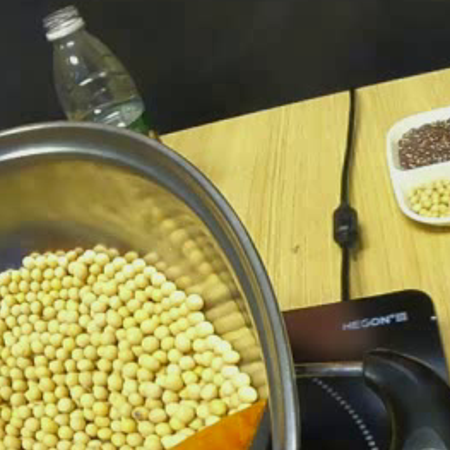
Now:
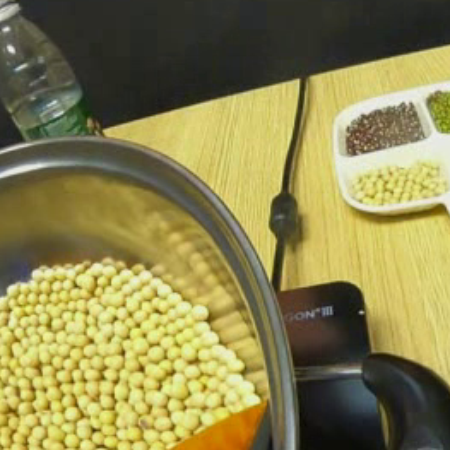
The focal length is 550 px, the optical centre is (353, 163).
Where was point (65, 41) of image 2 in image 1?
[125, 55]
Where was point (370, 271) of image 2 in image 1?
[429, 280]
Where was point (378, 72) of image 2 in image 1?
[424, 86]
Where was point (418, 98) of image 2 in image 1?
out of view
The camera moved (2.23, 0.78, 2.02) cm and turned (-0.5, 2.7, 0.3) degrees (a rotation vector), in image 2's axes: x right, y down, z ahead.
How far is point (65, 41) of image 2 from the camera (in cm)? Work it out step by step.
In image 1: (125, 55)
Lens distortion: too large to triangulate
Depth by eye ≈ 60.5 cm
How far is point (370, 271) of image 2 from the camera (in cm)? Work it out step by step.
In image 1: (429, 280)
Lens distortion: too large to triangulate
Depth by eye ≈ 31.6 cm
